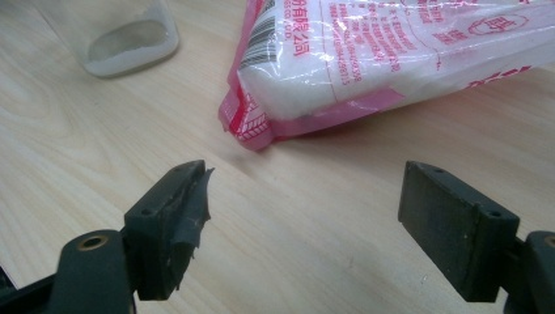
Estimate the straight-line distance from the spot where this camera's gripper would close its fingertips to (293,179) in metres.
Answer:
0.036

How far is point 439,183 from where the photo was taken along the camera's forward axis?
3.04 inches

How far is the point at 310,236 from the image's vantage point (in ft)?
0.431

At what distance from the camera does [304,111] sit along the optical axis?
138mm

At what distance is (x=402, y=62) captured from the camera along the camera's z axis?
0.117 metres

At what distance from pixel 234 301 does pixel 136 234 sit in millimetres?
71

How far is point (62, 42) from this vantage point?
24.1 cm

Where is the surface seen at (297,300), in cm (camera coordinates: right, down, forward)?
(0.9, 5.9, 11.7)

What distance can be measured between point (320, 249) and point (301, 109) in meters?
0.066

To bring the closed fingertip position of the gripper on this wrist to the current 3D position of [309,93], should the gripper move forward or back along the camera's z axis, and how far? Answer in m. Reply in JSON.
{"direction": "forward", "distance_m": 0.020}

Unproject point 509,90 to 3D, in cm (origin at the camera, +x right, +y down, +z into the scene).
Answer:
(14.1, -4.0, 17.0)

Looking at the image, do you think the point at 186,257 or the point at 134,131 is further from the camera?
the point at 134,131

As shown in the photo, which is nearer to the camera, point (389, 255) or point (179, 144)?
point (389, 255)

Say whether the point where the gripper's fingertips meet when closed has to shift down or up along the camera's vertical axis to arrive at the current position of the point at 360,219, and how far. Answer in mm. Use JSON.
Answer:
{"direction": "down", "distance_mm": 23}

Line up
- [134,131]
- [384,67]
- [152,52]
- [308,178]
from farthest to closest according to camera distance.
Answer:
1. [152,52]
2. [134,131]
3. [308,178]
4. [384,67]

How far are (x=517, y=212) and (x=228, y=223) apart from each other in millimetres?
134

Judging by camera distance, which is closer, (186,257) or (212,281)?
(186,257)

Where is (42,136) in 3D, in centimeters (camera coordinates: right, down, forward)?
(-15.0, -1.3, 18.0)

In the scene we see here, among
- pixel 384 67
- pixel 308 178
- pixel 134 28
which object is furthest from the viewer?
pixel 134 28

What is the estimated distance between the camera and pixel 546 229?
0.409 ft

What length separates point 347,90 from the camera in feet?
0.417

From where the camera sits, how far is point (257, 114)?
14.3 centimetres

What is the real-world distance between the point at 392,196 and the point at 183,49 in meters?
0.184

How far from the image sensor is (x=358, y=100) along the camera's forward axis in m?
0.129

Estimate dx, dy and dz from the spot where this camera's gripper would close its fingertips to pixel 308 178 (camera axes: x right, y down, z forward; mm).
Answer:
(7, 5, 36)

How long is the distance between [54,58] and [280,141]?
206mm

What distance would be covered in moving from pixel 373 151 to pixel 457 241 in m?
0.088
